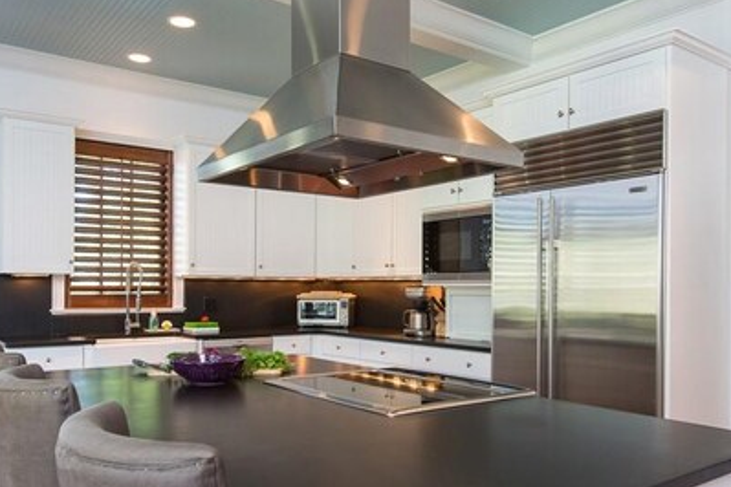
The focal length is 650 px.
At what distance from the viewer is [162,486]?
87cm

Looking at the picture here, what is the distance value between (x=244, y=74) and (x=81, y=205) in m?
1.54

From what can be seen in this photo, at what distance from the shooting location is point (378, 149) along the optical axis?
2245mm

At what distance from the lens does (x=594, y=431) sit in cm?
173

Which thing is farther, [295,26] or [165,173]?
[165,173]

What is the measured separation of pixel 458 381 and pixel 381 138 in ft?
3.82

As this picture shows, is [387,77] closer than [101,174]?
Yes

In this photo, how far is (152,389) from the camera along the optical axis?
241 centimetres

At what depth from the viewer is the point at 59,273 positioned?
4494 mm

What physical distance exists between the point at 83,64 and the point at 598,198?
3.65m

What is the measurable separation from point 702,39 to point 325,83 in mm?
2420

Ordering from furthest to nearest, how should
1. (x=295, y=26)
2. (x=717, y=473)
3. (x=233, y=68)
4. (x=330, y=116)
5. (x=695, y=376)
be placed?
(x=233, y=68)
(x=695, y=376)
(x=295, y=26)
(x=330, y=116)
(x=717, y=473)

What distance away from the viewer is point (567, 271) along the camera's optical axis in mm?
3416

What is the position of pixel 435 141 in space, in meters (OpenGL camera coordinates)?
(0.21, 0.31, -2.02)

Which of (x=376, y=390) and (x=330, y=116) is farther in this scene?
(x=376, y=390)

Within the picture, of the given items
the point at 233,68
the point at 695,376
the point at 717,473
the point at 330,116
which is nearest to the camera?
the point at 717,473

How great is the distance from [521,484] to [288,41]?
11.8ft

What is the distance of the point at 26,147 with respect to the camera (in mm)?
4366

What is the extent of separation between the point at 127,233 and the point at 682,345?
3.88 m

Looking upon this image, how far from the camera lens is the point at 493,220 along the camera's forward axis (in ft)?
12.7

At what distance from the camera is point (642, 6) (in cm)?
372

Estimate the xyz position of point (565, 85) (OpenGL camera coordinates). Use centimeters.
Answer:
(107, 84, -357)

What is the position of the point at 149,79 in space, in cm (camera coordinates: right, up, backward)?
(-164, 124, -505)
